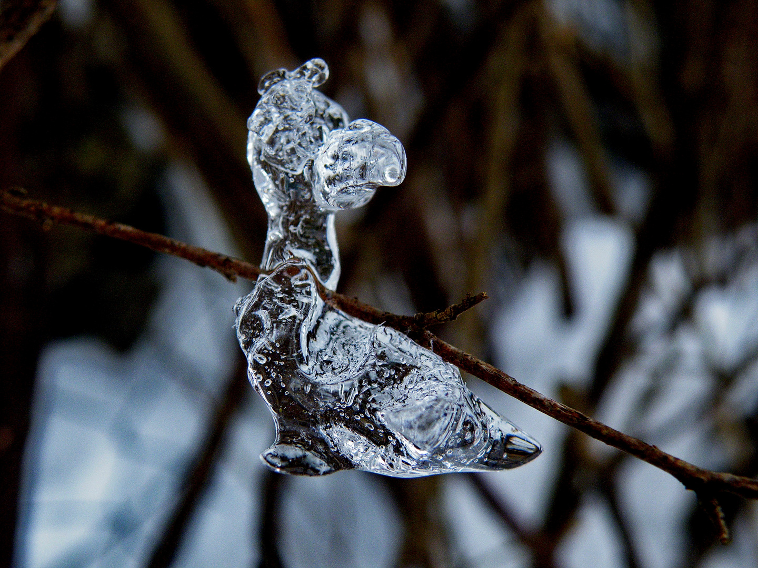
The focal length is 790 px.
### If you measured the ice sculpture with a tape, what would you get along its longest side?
I'd say 0.06 m.

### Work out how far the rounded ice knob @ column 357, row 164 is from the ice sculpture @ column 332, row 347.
roughly 0.03 m

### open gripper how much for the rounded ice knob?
0.01 m or so.

